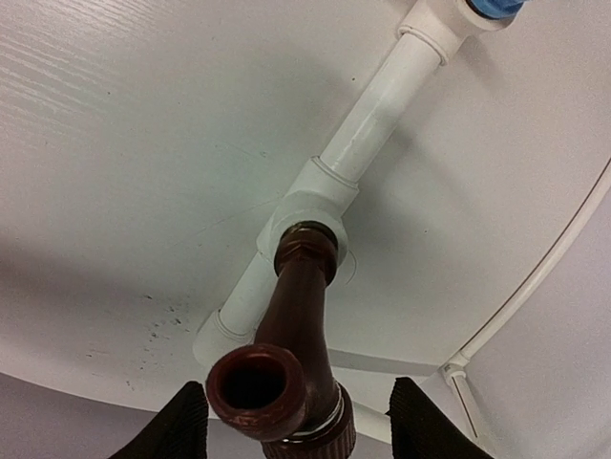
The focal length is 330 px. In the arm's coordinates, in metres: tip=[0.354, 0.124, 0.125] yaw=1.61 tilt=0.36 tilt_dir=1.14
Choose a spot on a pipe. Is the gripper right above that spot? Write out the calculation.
Pipe: pixel (368, 124)
Where the gripper would land: (305, 394)
Offset right in the picture ≈ 0.070 m
Offset up in the picture ≈ 0.045 m
Picture right, in the arm's axes = (cos(yaw), sin(yaw)) = (cos(1.61), sin(1.61)) = (-0.039, 0.999)
Picture up, in the arm's axes = (-sin(yaw), cos(yaw)) = (-0.999, -0.039)
Move = offset right × picture right + offset up × picture up = 0.070 × (-0.039, 0.999) + 0.045 × (-0.999, -0.039) = (-0.048, 0.068) m
Target = tip + move = (0.354, 0.124) + (-0.048, 0.068) = (0.306, 0.192) m
Length of the move = √((-0.048)² + 0.068²) = 0.083 m
Lined up (within 0.02 m)? 0.083 ≥ 0.02, so no
